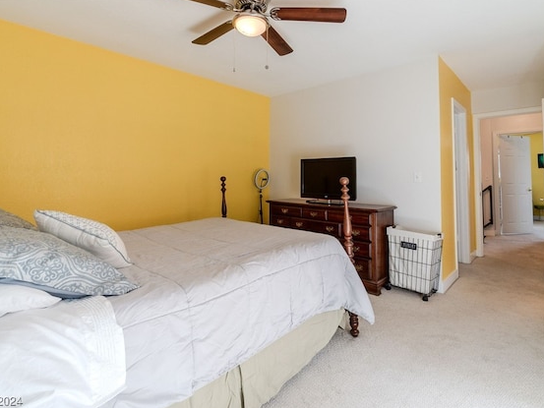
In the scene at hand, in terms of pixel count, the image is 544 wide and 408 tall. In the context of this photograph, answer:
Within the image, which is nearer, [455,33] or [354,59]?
[455,33]

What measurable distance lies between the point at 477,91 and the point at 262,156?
3259 mm

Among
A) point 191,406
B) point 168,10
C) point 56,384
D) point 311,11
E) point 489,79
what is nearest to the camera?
point 56,384

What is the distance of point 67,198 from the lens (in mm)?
2718

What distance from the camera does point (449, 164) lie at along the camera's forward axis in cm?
309

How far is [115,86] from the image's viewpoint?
2.96 m

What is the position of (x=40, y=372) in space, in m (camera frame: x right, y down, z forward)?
(-0.61, 0.45, 0.77)

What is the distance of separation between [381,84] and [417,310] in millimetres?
2475

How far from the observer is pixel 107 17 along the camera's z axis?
2318 millimetres

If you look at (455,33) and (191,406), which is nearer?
(191,406)

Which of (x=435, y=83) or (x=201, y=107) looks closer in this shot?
(x=435, y=83)

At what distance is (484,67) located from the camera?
311 centimetres

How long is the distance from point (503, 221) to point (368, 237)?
459cm

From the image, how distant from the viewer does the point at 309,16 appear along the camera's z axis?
71.3 inches

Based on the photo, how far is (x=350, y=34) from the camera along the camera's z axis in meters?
2.47

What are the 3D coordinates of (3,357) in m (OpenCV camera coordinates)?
(-0.68, 0.39, 0.74)

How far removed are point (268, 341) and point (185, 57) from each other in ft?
9.59

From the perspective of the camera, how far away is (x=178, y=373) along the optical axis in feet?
3.49

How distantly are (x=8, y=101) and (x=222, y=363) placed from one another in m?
2.79

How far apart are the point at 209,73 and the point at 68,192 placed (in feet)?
6.65

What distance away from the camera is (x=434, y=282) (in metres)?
2.79

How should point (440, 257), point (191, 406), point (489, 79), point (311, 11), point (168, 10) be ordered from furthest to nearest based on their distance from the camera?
point (489, 79)
point (440, 257)
point (168, 10)
point (311, 11)
point (191, 406)

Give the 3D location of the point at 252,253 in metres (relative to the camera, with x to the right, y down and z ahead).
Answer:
(-0.11, 0.28, 1.63)
